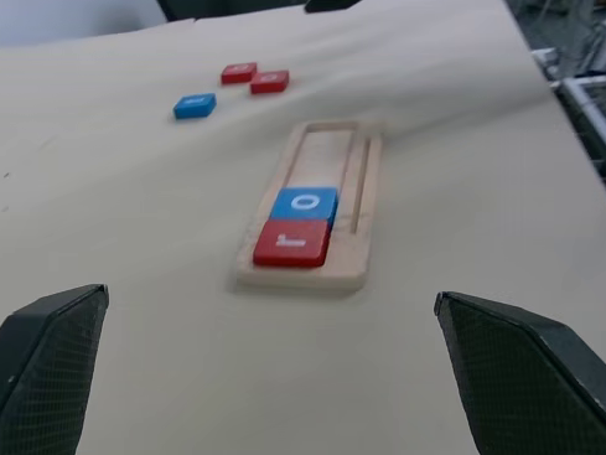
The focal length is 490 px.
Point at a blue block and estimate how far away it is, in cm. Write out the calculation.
Position in the image: (200, 104)
Endpoints: (173, 107), (215, 104)
Apparent size = sqrt((215 - 173)^2 + (107 - 104)^2) = 42 px
Actual size: about 3.8 cm
Distance from the camera = focal length * actual size / apparent size = 490 * 3.8 / 42 = 44.3 cm
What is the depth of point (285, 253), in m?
0.23
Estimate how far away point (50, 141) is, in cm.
46.7
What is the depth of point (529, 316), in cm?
7.8
